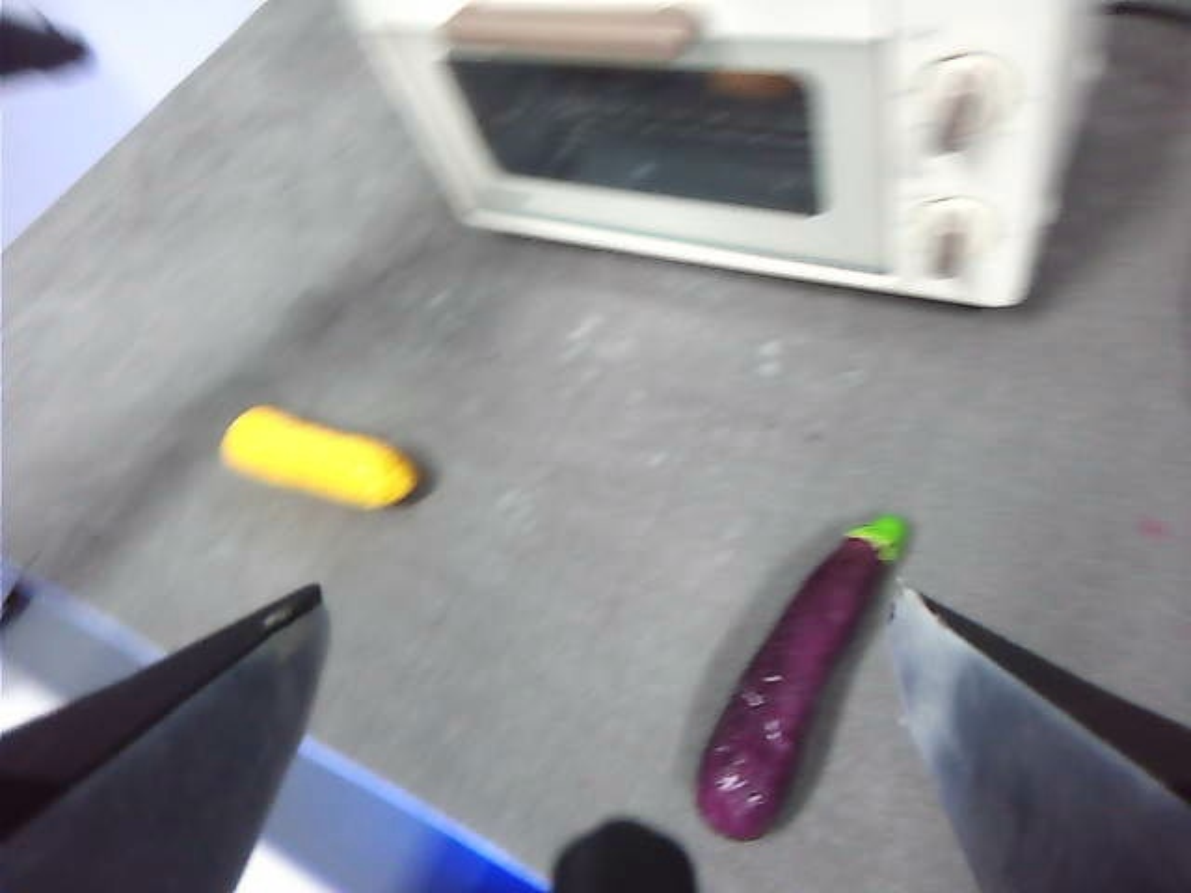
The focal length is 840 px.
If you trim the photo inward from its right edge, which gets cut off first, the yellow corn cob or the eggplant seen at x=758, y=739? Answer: the eggplant
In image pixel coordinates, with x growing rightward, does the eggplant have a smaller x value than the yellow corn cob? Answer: no
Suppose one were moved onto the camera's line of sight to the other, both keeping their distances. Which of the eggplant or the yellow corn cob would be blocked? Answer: the yellow corn cob
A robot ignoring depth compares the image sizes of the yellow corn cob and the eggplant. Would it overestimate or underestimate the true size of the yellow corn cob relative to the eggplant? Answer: underestimate
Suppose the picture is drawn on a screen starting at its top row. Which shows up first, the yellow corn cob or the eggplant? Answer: the yellow corn cob
